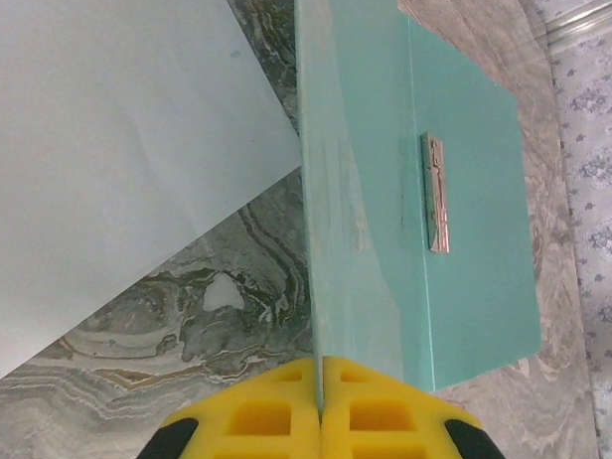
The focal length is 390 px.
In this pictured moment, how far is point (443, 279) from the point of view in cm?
30.8

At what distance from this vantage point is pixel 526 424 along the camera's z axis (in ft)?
1.273

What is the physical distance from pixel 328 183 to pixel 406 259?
92 mm

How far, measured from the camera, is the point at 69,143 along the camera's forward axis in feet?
0.497

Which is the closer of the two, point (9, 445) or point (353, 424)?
point (353, 424)

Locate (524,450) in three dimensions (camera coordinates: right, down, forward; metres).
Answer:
(0.217, 0.220, 0.377)

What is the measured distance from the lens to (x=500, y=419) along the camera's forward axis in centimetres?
35.3

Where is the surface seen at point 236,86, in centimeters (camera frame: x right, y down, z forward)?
(-3.7, -7.5, 20.8)

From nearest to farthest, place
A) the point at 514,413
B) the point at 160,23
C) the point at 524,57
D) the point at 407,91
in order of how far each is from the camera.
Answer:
the point at 160,23
the point at 407,91
the point at 514,413
the point at 524,57

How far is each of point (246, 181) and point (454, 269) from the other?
0.667 feet

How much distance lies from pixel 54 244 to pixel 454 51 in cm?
37.1

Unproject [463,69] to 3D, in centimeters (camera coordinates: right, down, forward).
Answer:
(15.3, -15.6, 37.5)

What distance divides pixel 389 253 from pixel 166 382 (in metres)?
0.160

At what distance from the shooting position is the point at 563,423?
456 millimetres

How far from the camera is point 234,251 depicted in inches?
7.64

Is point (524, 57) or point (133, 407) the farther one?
point (524, 57)

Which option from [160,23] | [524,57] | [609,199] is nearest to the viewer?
[160,23]

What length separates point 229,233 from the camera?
0.193m

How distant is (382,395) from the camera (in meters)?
0.070

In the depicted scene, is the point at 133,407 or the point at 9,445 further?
the point at 133,407

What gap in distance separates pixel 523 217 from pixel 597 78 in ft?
1.239

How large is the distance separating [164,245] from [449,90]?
296 millimetres

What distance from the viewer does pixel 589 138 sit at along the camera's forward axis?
621 millimetres
